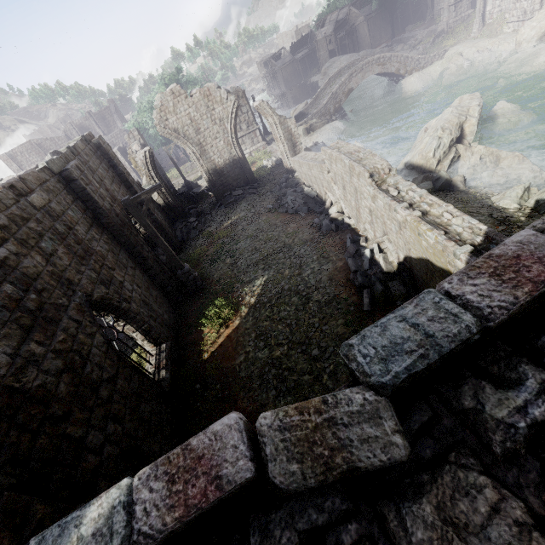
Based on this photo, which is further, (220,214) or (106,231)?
(220,214)

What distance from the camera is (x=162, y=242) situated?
435 inches

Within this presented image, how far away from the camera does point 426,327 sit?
1.20 meters

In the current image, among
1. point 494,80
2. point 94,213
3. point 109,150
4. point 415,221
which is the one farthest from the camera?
point 494,80

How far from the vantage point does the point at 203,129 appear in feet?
59.2

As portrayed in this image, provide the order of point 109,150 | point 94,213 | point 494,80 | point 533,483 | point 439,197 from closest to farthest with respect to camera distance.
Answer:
point 533,483, point 94,213, point 439,197, point 109,150, point 494,80

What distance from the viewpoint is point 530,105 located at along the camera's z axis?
1908cm

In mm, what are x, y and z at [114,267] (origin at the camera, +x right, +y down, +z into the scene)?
(-5104, -151, 8805)

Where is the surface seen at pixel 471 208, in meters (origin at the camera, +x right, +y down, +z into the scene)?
(7.55, -2.44, 10.35)

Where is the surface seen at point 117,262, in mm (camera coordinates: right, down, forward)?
(-5220, -331, 9203)

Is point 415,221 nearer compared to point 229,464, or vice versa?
point 229,464

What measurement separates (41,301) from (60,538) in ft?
19.0

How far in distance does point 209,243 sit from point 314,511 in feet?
51.7

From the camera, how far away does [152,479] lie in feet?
3.91

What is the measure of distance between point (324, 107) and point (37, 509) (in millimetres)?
36195

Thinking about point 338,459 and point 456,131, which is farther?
point 456,131

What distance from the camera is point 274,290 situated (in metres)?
10.2

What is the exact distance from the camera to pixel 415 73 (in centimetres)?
3095

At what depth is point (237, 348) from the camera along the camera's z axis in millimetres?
8758

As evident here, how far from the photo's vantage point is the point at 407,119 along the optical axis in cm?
2667

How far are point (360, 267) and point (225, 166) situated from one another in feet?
47.7

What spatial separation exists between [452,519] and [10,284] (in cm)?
684

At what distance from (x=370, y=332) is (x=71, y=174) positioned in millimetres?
10740
